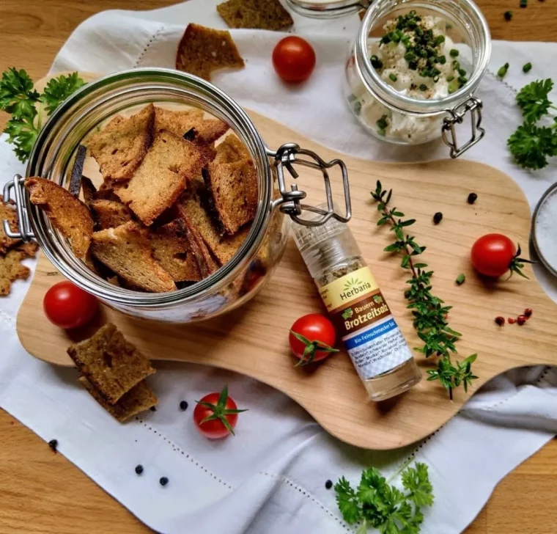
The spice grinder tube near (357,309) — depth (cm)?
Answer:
I'd estimate 41.6 cm.
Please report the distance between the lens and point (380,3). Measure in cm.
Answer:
Roughly 43.5 cm from the viewpoint.
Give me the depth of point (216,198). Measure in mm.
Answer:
The depth is 372 mm.
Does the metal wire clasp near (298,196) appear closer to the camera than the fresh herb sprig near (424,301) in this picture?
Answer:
yes
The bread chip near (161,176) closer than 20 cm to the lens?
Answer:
no
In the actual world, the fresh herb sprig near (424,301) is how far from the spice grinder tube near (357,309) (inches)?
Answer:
Roughly 1.6 in.
